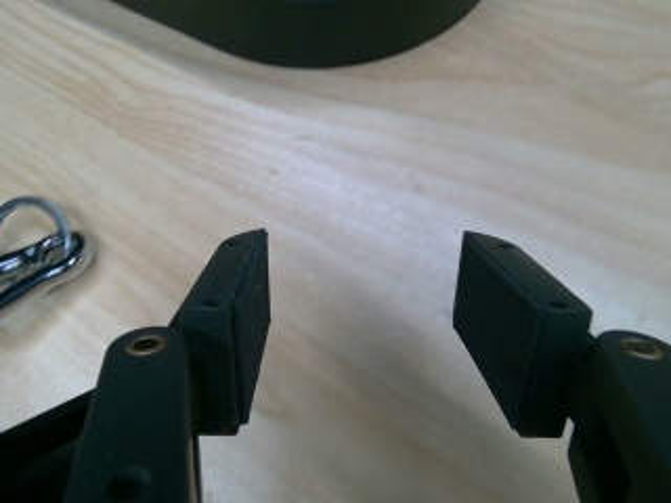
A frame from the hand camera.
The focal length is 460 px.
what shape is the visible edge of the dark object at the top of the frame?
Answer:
It's a smooth, rounded curve.
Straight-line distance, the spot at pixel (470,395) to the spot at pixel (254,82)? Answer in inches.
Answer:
5.0 inches
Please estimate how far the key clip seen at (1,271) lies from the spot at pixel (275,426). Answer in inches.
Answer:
3.7 inches
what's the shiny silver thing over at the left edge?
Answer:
a metal clip with a ring
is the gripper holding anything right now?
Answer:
No, there's nothing between its fingers.
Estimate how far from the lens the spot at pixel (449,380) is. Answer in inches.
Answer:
5.0 inches
